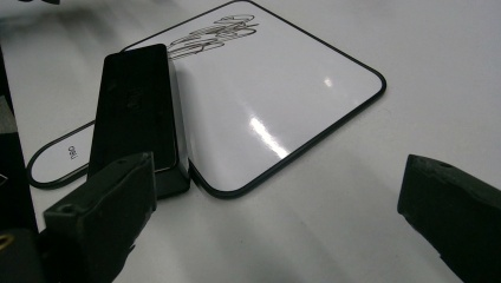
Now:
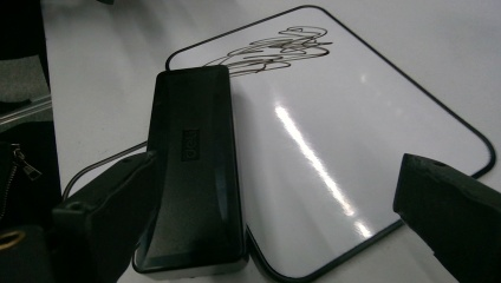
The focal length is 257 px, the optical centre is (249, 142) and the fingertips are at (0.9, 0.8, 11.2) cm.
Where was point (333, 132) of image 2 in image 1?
[260, 86]
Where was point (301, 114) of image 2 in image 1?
[234, 78]
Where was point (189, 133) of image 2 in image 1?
[133, 93]
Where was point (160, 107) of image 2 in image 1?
[107, 79]
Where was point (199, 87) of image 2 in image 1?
[140, 62]
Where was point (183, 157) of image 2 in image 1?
[127, 109]
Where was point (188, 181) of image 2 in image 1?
[131, 124]
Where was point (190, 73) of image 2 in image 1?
[133, 53]
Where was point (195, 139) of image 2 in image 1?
[138, 97]
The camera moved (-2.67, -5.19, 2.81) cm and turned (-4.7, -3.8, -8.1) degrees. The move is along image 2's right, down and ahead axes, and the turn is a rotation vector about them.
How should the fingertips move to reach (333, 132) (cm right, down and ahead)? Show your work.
Same point in image 1: (260, 86)
Lens distortion: small
Corrected for the turn = (260, 86) rotated by (4.7, 3.8, 8.1) degrees = (287, 67)
Parallax in y = 67 − 132 = -65 px
Pixels from centre = 67 − 142 = -75 px
Depth = (focal length × move down − pixels from centre × move ahead) / parallax = (257 × (-5.19) − (-75) × 2.81) / (-65) = (-1333.83 − (-210.75)) / (-65) = -1123.08 / (-65) = 17.3 cm
Right of the camera = (x − centre x) × depth / focal length = (333 − 249) × 17.3 / 257 = 5.7 cm
Down from the camera = (y − centre y) × depth / focal length = (132 − 142) × 17.3 / 257 = -0.7 cm
Offset = (right, down, depth) − fingertips = (5.7, -0.7, 17.3) − (0.9, 0.8, 11.2) = (4.8, -1.5, 6.1) cm
Would closing now pinch that exact spot? no
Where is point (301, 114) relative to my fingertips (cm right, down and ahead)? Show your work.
Same point in image 1: (234, 78)
Lens distortion: small
Corrected for the turn = (234, 78) rotated by (4.7, 3.8, 8.1) degrees = (262, 55)
Parallax in y = 55 − 114 = -59 px
Pixels from centre = 55 − 142 = -87 px
Depth = (focal length × move down − pixels from centre × move ahead) / parallax = (257 × (-5.19) − (-87) × 2.81) / (-59) = (-1333.83 − (-244.47)) / (-59) = -1089.36 / (-59) = 18.5 cm
Right of the camera = (x − centre x) × depth / focal length = (301 − 249) × 18.5 / 257 = 3.7 cm
Down from the camera = (y − centre y) × depth / focal length = (114 − 142) × 18.5 / 257 = -2.0 cm
Offset = (right, down, depth) − fingertips = (3.7, -2.0, 18.5) − (0.9, 0.8, 11.2) = (2.8, -2.8, 7.3) cm
Would closing now pinch that exact spot? no
